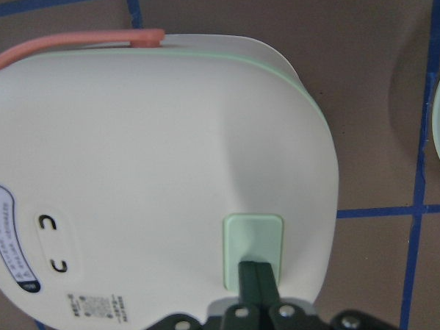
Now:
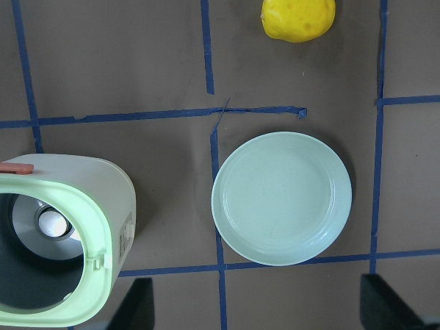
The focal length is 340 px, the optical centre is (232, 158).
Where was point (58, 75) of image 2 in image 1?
out of view
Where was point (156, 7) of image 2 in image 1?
out of view
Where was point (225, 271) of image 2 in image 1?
[424, 215]
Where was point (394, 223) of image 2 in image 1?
out of view
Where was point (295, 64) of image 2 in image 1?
out of view
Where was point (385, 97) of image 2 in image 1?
out of view
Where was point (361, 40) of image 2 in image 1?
out of view
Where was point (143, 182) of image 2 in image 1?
[306, 79]
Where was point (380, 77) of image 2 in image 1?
out of view
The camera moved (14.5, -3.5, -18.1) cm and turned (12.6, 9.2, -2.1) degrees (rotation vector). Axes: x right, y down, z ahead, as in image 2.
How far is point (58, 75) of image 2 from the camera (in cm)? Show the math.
Same point in image 1: out of view, so can't triangulate
Depth by eye ≈ 45.6 cm
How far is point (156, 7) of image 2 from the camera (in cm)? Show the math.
Same point in image 1: out of view, so can't triangulate
Depth by eye ≈ 44.3 cm
